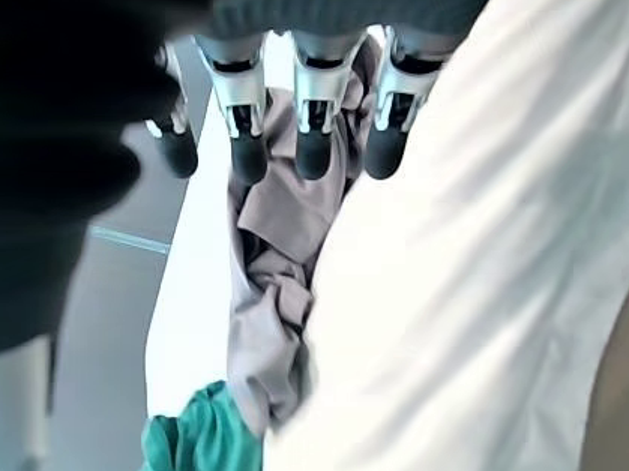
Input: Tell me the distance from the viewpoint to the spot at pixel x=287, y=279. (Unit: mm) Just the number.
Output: 342
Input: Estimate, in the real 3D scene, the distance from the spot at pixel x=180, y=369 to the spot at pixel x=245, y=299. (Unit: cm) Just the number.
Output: 31.6
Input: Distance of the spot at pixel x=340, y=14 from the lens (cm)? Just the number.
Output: 9.5
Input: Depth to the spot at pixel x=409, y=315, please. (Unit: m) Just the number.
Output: 0.279
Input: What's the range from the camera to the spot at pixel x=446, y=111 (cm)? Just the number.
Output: 28.2
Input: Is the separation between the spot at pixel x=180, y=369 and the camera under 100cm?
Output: yes
